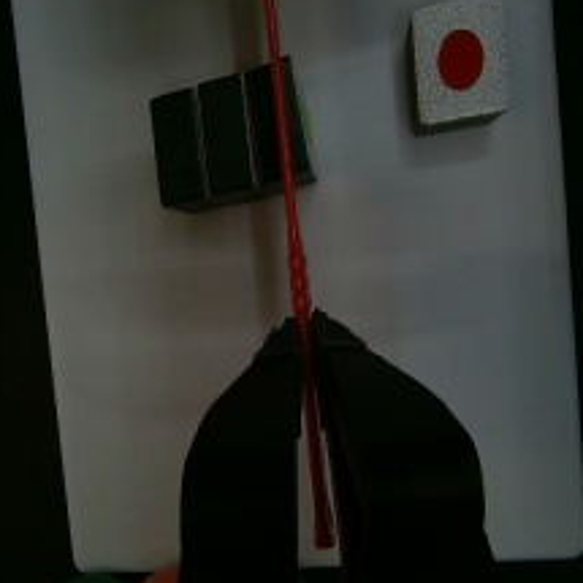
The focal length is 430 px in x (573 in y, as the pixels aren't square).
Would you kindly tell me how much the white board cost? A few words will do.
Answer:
The photo can't show that.
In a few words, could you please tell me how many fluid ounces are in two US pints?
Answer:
32 US fluid ounces
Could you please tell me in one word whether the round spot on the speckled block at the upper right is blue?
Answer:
Red
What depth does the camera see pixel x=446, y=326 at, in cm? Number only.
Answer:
20.6
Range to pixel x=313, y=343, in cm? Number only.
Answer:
11.9
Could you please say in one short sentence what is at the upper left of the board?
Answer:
It is a group of three dark blocks side by side.
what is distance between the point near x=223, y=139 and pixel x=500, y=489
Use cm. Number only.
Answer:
17.8
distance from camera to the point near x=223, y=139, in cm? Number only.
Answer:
17.1
